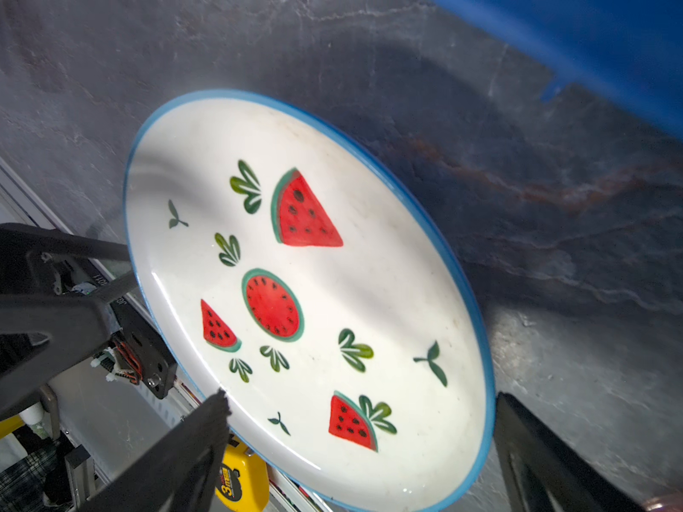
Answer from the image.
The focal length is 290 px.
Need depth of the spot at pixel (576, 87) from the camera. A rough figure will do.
8 cm

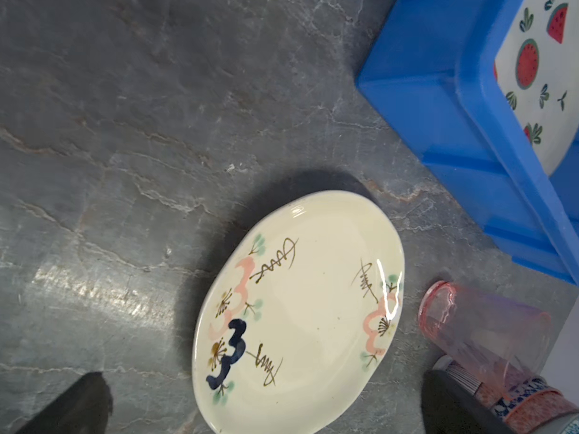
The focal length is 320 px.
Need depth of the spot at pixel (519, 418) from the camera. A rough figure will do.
33 cm

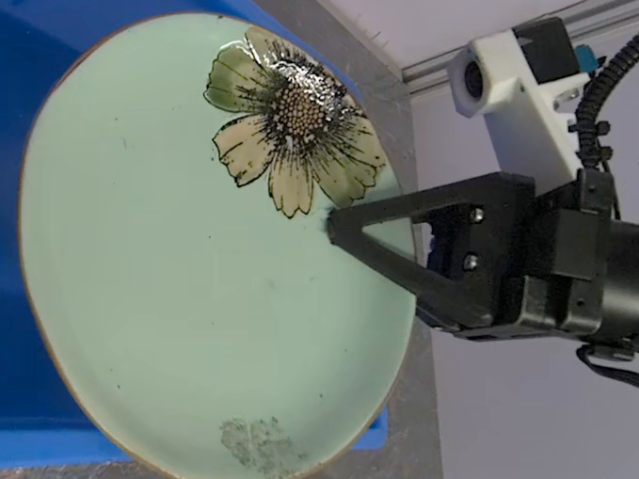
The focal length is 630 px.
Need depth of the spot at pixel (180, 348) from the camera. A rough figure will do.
27 cm

